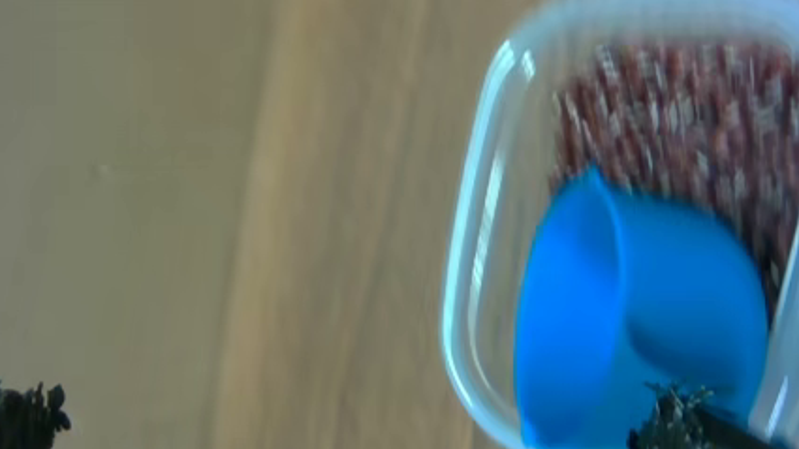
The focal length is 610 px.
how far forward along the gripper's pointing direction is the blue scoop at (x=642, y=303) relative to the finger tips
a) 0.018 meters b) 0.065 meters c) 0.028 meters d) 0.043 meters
b) 0.065 meters
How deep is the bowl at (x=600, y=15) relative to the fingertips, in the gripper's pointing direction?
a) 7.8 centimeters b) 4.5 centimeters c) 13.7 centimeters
c) 13.7 centimeters
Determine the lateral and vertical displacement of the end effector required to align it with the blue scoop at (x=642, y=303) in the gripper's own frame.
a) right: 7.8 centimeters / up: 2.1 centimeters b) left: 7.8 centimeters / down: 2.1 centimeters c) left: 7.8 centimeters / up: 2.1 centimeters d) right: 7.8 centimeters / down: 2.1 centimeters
d) right: 7.8 centimeters / down: 2.1 centimeters
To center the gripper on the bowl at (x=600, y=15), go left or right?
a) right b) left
a) right
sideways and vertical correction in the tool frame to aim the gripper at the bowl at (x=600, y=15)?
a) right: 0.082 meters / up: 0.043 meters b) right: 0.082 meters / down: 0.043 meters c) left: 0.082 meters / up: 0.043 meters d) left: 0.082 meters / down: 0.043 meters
a) right: 0.082 meters / up: 0.043 meters
